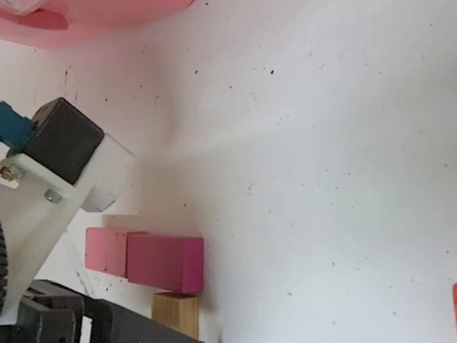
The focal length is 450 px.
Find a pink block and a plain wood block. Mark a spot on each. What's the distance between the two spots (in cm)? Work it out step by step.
Pink block: at (164, 259), depth ≈ 25.9 cm
Plain wood block: at (177, 309), depth ≈ 25.0 cm
Offset across the image ≈ 2.7 cm
Depth offset = 25.9 − 25.0 = 0.9 cm
Straight-line distance = √(offset across the image² + depth offset²) = √(2.7² + 0.9²) = 2.8 cm
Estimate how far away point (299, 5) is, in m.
0.213
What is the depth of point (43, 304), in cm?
18.7
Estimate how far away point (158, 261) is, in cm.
26.3
